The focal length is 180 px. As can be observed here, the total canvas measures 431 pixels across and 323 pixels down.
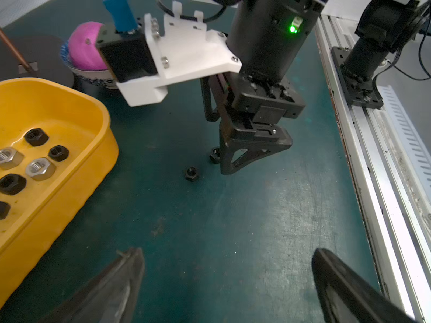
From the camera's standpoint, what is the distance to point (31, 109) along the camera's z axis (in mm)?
261

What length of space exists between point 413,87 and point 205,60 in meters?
0.528

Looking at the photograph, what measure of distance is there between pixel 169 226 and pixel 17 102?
0.809 ft

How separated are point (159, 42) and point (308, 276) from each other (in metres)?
0.252

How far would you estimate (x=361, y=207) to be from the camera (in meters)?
0.236

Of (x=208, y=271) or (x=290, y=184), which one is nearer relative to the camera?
(x=208, y=271)

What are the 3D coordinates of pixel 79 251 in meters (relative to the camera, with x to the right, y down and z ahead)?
(-0.142, 0.088, 0.203)

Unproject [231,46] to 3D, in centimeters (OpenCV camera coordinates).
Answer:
(1.3, -8.6, 14.1)

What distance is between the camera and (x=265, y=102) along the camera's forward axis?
130 millimetres

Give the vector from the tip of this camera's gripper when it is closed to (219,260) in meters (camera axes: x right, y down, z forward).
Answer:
(-0.003, 0.053, 0.105)

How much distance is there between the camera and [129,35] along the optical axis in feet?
0.390

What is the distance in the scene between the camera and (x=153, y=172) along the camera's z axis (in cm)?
25.0

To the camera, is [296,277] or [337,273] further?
[296,277]

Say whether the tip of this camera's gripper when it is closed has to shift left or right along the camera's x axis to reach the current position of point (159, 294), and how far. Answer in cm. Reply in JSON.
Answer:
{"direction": "left", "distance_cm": 6.1}

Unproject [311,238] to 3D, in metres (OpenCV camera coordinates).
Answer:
(0.118, 0.087, 0.214)

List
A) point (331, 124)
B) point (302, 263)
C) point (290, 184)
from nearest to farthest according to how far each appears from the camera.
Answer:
point (302, 263), point (290, 184), point (331, 124)

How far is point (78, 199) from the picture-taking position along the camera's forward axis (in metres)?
0.205

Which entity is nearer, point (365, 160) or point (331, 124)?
point (365, 160)

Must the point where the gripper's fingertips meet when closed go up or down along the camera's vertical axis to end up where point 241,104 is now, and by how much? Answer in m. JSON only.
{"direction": "up", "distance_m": 0.087}

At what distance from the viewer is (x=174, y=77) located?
128mm

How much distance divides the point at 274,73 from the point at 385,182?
0.259 metres

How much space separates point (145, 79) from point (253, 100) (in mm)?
77

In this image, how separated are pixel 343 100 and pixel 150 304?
43.2 centimetres

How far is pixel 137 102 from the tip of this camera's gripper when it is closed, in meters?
0.119

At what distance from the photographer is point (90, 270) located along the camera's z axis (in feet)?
0.639

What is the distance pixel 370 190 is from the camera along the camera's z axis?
0.247 m

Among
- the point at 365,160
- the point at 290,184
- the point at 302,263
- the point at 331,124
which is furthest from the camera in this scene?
the point at 331,124
